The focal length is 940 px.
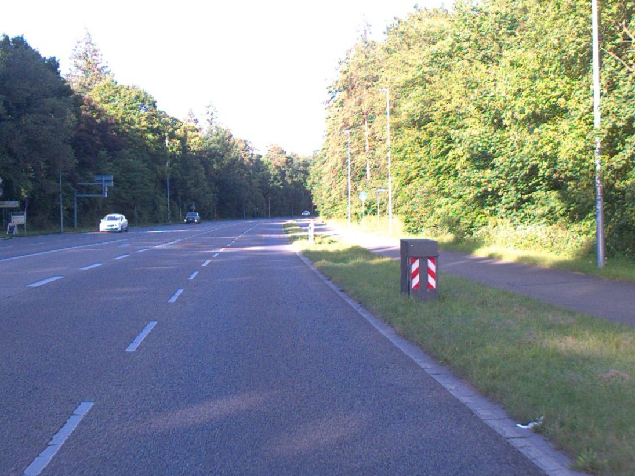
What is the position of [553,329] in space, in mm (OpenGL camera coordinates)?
(3043, -1122, -12375)

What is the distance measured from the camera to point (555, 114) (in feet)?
79.4

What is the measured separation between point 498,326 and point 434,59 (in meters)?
41.9

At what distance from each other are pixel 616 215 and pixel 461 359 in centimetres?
1771

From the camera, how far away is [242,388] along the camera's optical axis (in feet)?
27.8

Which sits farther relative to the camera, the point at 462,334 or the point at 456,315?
the point at 456,315

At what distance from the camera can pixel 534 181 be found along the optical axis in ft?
110

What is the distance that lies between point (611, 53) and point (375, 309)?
44.4ft

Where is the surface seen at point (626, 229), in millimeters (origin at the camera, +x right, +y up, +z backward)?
(7943, 222, -24744)

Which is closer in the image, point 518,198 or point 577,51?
point 577,51

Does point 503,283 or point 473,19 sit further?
point 473,19

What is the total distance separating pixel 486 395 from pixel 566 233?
1998 centimetres

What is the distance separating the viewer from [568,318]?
1342 centimetres

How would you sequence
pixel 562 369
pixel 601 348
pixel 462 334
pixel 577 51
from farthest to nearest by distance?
pixel 577 51 → pixel 462 334 → pixel 601 348 → pixel 562 369

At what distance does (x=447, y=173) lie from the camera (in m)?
42.6

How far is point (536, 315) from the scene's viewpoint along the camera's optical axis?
1410 cm

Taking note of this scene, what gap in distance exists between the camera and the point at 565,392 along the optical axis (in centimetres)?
790

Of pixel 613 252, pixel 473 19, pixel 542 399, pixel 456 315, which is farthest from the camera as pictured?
pixel 473 19

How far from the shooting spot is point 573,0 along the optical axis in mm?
24288

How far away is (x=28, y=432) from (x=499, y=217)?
31.2 metres

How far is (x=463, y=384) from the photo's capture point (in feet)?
29.2

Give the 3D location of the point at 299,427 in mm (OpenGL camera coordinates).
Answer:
(-134, -1329, -6948)

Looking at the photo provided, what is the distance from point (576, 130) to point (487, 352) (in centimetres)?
1339
